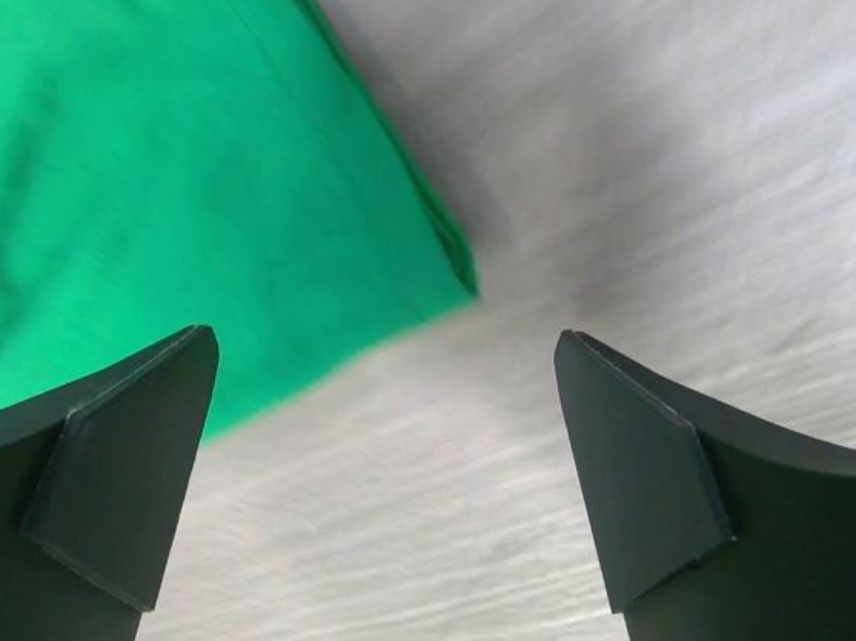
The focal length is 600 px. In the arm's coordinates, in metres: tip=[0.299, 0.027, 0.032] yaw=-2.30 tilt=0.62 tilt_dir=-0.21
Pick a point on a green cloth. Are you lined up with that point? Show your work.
Green cloth: pixel (149, 149)
Going straight down, the gripper lands at: (409, 309)
Error right in the picture ≈ -0.079 m
Error up in the picture ≈ 0.041 m
Picture right, in the arm's axes = (cos(yaw), sin(yaw)) = (cos(-2.30), sin(-2.30)) = (-0.666, -0.746)
Picture up, in the arm's axes = (-sin(yaw), cos(yaw)) = (0.746, -0.666)
Move = error right × picture right + error up × picture up = -0.079 × (-0.666, -0.746) + 0.041 × (0.746, -0.666) = (0.083, 0.032) m
New position = tip + move = (0.299, 0.027) + (0.083, 0.032) = (0.382, 0.059) m
Distance to move = √(0.083² + 0.032²) = 0.089 m
Lined up (within 0.02 m)? 0.089 ≥ 0.02, so no
